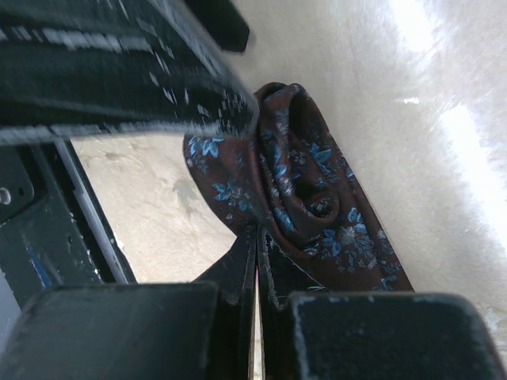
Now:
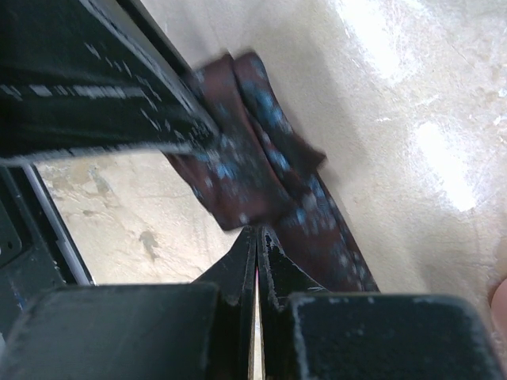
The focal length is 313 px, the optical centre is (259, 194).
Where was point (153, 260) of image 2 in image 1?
[188, 215]
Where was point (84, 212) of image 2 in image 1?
[107, 155]
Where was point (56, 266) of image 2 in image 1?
[73, 219]
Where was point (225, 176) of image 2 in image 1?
moved
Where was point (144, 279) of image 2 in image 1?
[176, 238]
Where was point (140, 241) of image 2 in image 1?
[174, 191]
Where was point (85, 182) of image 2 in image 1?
hidden
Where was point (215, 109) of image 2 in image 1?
moved
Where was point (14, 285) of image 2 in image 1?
[26, 239]
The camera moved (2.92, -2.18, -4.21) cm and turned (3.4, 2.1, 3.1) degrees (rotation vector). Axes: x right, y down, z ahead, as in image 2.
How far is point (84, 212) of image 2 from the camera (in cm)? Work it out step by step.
Match in image 1: (107, 155)
Lens distortion: small
Corrected for the turn = (107, 155) rotated by (-3.4, -2.1, -3.1) degrees = (92, 182)
Parallax in y = 182 - 212 = -30 px
Pixels from centre = 182 - 194 = -12 px
Depth = (focal length * move down - pixels from centre * move ahead) / parallax = (313 * (-2.18) - (-12) * (-4.21)) / (-30) = (-682.34 - 50.52) / (-30) = -732.86 / (-30) = 24.4 cm
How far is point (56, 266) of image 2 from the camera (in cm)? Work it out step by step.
Match in image 1: (73, 219)
Lens distortion: small
Corrected for the turn = (73, 219) rotated by (-3.4, -2.1, -3.1) degrees = (58, 249)
Parallax in y = 249 - 266 = -17 px
Pixels from centre = 249 - 194 = 55 px
Depth = (focal length * move down - pixels from centre * move ahead) / parallax = (313 * (-2.18) - 55 * (-4.21)) / (-17) = (-682.34 - (-231.55)) / (-17) = -450.79 / (-17) = 26.5 cm
